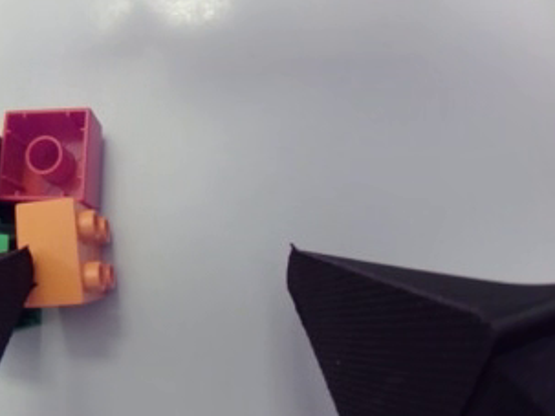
In this image, the depth of point [226, 288] is roughly 144 millimetres.
The distance between the camera and point [103, 305] comes out to 135 millimetres.
Of point [235, 110] and point [13, 193], the more remote from the camera is point [235, 110].
Measured from the camera, point [112, 312] is 135 millimetres away.
Point [154, 175] sits 145 millimetres from the camera.
In this image, the depth of point [77, 189] is roughly 127 millimetres.
